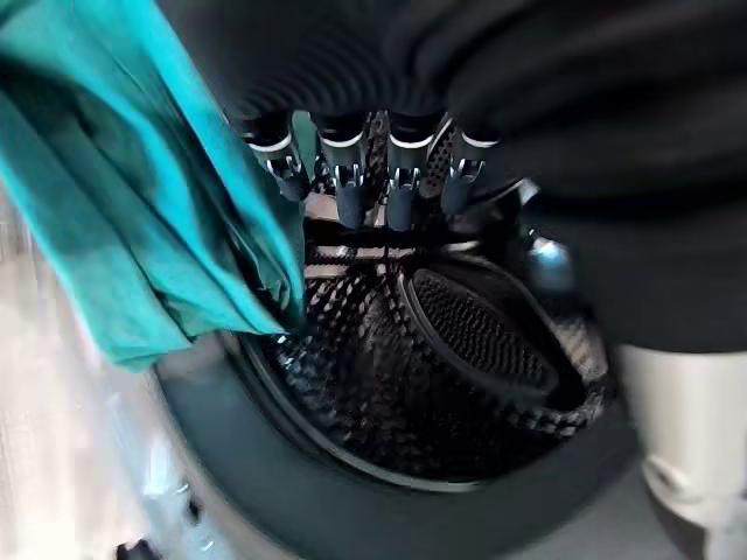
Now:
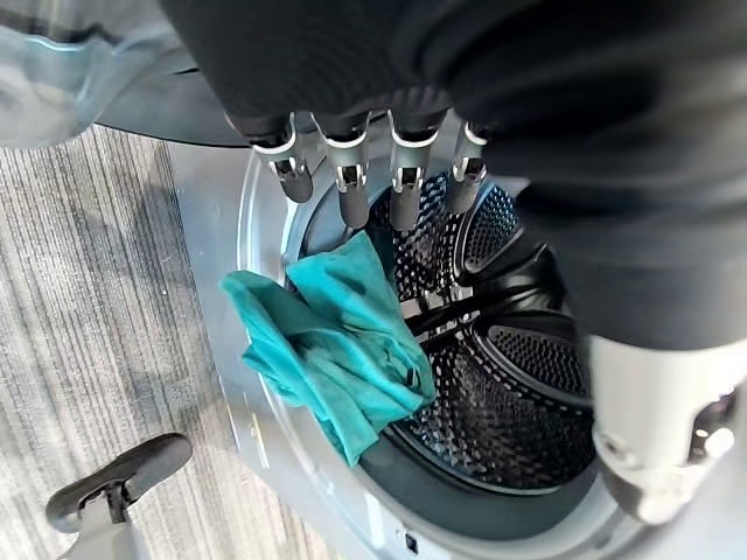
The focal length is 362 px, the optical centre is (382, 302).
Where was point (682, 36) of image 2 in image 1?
on the gripper
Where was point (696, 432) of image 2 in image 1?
moved
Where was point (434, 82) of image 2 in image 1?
on the gripper
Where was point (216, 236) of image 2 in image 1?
out of view
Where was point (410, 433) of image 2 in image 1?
[249, 347]
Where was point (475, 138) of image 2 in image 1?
on the gripper
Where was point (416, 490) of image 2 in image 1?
[226, 433]
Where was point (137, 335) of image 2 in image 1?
out of view
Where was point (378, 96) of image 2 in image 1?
on the gripper
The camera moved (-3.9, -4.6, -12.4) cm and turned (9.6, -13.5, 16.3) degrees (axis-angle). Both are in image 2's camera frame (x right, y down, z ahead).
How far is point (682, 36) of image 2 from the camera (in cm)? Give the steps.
In image 1: it moves with the camera, so can't triangulate
Depth by eye ~ 3.9 cm
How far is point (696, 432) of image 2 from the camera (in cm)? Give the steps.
In image 1: it moved, so can't triangulate
Depth by eye ~ 7.1 cm
